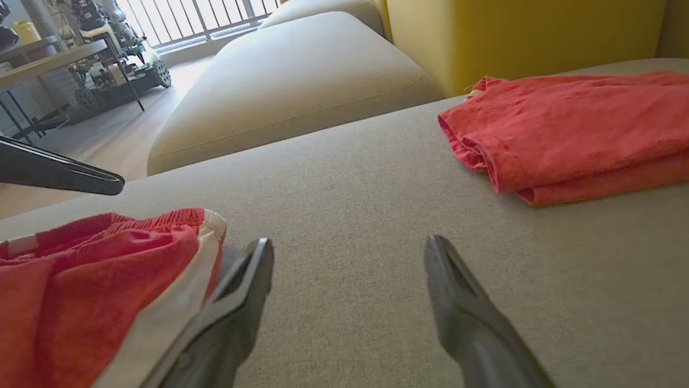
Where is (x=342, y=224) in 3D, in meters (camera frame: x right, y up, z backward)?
(-0.001, -0.022, -0.273)

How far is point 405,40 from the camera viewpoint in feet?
3.732

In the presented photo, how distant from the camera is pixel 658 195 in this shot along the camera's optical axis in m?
0.229

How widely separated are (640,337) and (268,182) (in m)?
0.291

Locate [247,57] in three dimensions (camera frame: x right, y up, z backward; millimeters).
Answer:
(-274, 385, -1088)

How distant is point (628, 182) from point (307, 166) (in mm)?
252

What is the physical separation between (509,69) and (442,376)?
55.2 cm

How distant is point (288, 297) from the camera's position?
0.747 ft

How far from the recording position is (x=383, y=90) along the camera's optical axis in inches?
26.97

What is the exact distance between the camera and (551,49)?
575mm

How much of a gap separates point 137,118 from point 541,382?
2.722m

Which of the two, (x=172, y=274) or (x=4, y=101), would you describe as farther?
(x=4, y=101)

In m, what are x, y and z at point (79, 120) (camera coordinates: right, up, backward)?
(-1.926, 0.535, -2.724)

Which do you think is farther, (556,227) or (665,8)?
(665,8)

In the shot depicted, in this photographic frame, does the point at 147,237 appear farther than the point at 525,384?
Yes

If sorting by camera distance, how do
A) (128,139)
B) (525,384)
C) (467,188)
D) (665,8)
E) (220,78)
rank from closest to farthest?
(525,384) < (467,188) < (665,8) < (220,78) < (128,139)

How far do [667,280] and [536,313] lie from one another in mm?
69

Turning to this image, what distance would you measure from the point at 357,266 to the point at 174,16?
4.376 meters

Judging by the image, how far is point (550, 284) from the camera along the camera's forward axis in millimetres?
197

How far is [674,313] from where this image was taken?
17.1 centimetres

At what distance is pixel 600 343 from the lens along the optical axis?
0.550 feet

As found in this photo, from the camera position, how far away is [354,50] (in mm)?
881

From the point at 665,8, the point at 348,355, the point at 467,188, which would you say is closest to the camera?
the point at 348,355
